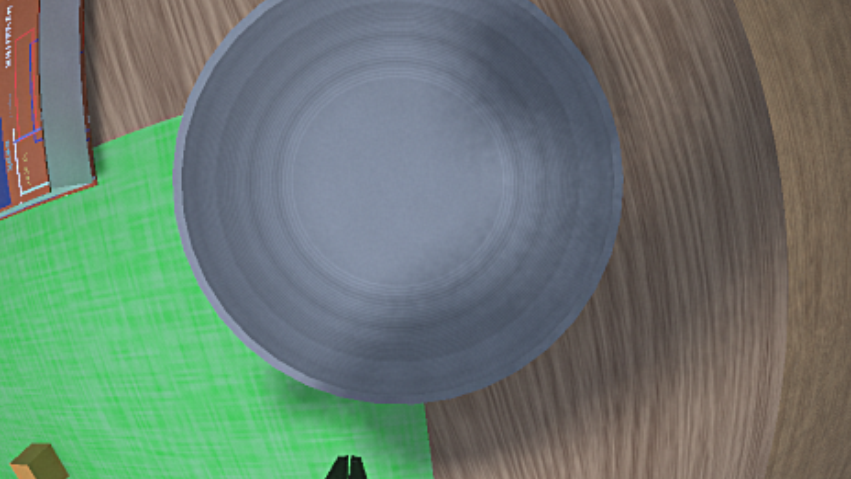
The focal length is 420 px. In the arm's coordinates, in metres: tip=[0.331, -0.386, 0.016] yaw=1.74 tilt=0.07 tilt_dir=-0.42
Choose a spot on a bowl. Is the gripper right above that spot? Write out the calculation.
Bowl: at (397, 180)
Spot straight below the gripper: (355, 425)
Offset right in the picture: about 0.014 m
Offset up in the picture: about 0.094 m
Picture right, in the arm's axes = (cos(yaw), sin(yaw)) = (cos(1.74), sin(1.74)) = (-0.168, 0.986)
Picture up, in the arm's axes = (-sin(yaw), cos(yaw)) = (-0.986, -0.168)
Move = offset right * picture right + offset up * picture up = 0.014 * (-0.168, 0.986) + 0.094 * (-0.986, -0.168) = (-0.095, -0.002) m
New position = tip + move = (0.331, -0.386) + (-0.095, -0.002) = (0.236, -0.388) m
Distance to move = sqrt((-0.095)^2 + (-0.002)^2) = 0.095 m
Lined up (within 0.02 m)? 0.095 >= 0.02, so no
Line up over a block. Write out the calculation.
Block: at (39, 470)
Spot straight below the gripper: (355, 425)
Offset right in the picture: about -0.181 m
Offset up in the picture: about -0.047 m
Picture right, in the arm's axes = (cos(yaw), sin(yaw)) = (cos(1.74), sin(1.74)) = (-0.168, 0.986)
Picture up, in the arm's axes = (-sin(yaw), cos(yaw)) = (-0.986, -0.168)
Move = offset right * picture right + offset up * picture up = -0.181 * (-0.168, 0.986) + (-0.047) * (-0.986, -0.168) = (0.077, -0.171) m
New position = tip + move = (0.331, -0.386) + (0.077, -0.171) = (0.408, -0.557) m
Distance to move = sqrt(0.077^2 + (-0.171)^2) = 0.188 m
Lined up to begin with (within 0.02 m)? 0.188 >= 0.02, so no
